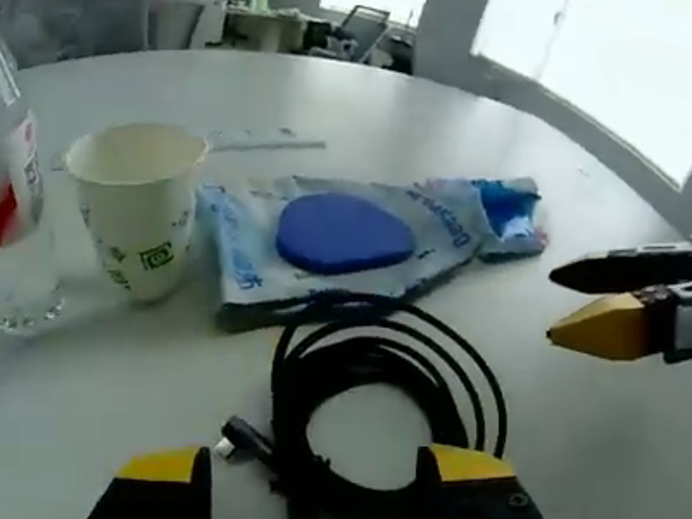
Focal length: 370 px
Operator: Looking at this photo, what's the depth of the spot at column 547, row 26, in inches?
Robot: roughly 70.2 inches
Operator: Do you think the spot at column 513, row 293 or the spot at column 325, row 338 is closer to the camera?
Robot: the spot at column 325, row 338
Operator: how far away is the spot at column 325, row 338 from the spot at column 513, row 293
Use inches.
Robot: roughly 6.2 inches
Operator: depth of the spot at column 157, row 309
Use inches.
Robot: roughly 7.5 inches
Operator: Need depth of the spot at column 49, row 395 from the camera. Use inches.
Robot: roughly 5.2 inches
